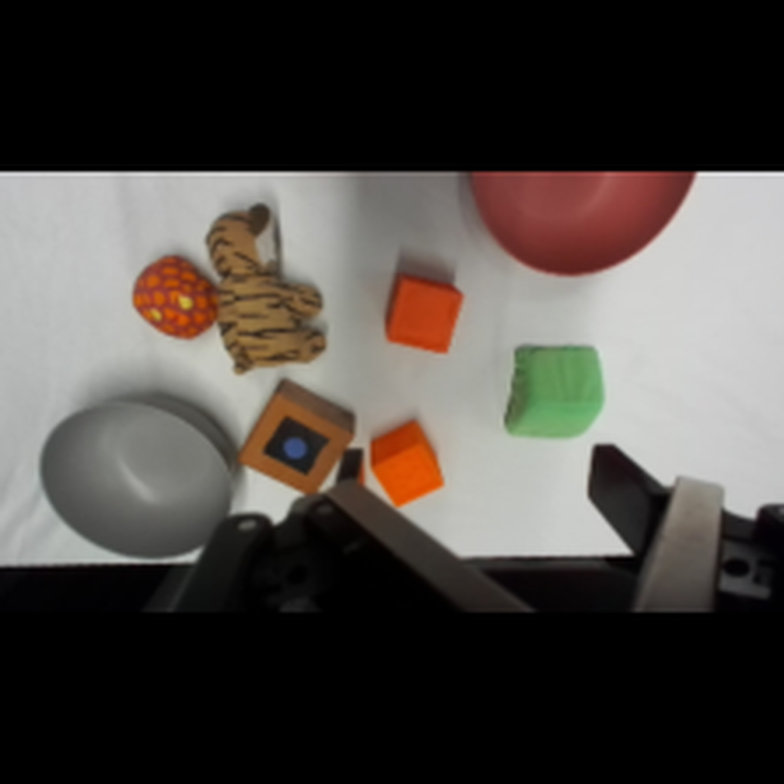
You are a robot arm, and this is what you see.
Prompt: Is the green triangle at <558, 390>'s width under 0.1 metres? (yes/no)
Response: yes

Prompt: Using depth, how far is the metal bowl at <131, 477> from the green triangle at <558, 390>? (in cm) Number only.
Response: 46.0

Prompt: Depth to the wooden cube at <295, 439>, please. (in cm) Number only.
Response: 42.1

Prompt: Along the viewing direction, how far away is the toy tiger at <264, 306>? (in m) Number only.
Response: 0.345

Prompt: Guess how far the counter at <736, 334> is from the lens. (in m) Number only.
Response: 0.440

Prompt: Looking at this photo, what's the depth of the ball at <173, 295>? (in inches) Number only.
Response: 13.7

